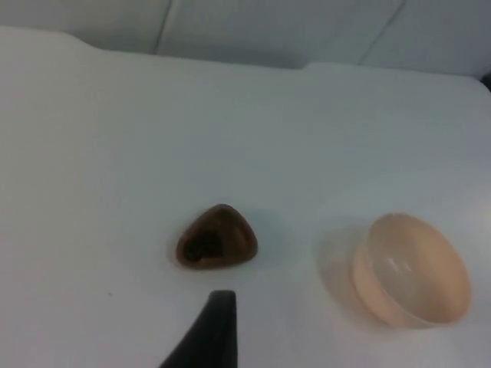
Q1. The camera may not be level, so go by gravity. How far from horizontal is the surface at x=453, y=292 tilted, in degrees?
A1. 72 degrees

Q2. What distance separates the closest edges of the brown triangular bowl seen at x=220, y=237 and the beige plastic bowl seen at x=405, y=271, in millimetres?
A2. 118 millimetres

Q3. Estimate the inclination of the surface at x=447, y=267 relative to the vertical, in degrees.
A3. 13 degrees

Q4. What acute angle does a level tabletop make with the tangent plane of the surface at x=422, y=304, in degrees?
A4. 48 degrees

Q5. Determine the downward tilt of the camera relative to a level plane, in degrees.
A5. 45 degrees

